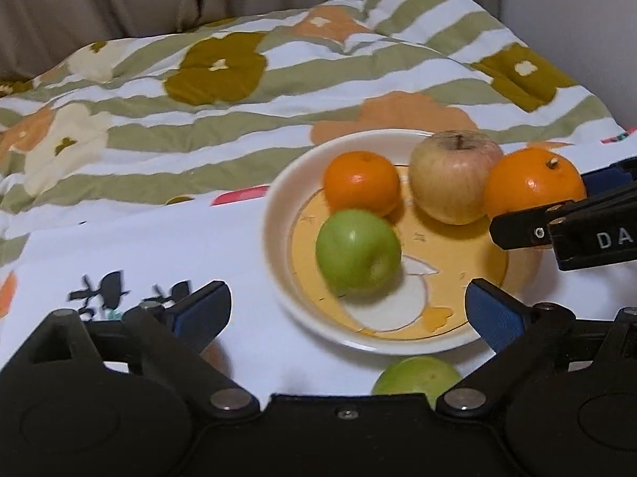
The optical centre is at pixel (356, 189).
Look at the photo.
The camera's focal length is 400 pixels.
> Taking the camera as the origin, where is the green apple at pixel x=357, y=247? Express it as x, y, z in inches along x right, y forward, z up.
(0.2, 9.2, -1.2)
